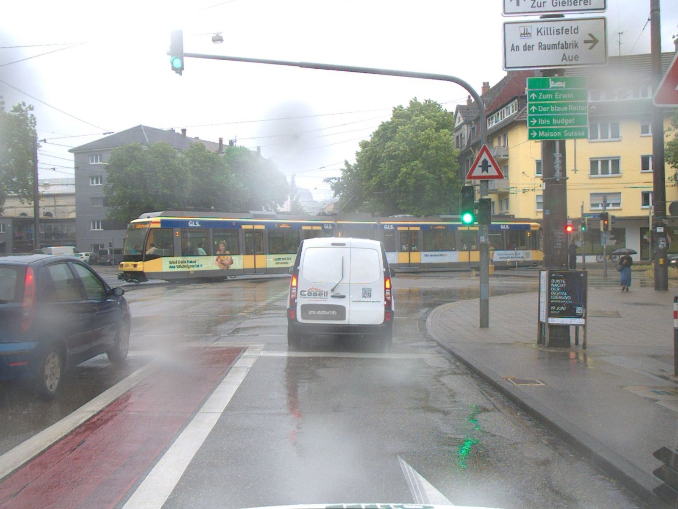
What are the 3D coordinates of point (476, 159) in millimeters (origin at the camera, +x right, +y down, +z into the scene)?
(2968, -1938, 14681)

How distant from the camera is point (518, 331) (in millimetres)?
14093

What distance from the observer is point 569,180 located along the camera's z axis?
38.1 ft

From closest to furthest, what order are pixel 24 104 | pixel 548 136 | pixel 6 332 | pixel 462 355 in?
pixel 6 332 → pixel 462 355 → pixel 548 136 → pixel 24 104

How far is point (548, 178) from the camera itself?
1166 cm

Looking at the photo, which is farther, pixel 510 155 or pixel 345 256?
pixel 510 155

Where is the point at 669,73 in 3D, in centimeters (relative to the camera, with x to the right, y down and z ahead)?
(189, -99, 389)

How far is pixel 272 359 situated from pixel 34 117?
250 feet

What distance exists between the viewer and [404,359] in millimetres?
10498

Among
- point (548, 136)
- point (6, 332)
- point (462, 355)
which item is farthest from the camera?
point (548, 136)

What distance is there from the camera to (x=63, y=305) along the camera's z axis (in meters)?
6.98

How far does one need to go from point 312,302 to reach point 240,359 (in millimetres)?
1444

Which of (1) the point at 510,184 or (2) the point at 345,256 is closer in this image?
(2) the point at 345,256

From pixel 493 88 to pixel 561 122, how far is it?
4.14 feet

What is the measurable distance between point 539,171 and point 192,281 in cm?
2350

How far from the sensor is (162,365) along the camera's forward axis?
30.5 feet

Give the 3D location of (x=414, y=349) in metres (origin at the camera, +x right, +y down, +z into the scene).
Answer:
(1.18, 1.42, 10.76)

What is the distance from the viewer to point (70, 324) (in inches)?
296

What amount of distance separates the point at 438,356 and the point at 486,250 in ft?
113

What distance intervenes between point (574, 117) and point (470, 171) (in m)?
3.71

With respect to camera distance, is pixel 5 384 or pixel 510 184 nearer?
pixel 5 384

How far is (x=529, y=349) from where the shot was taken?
11449 mm

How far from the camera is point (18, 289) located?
6.73 metres
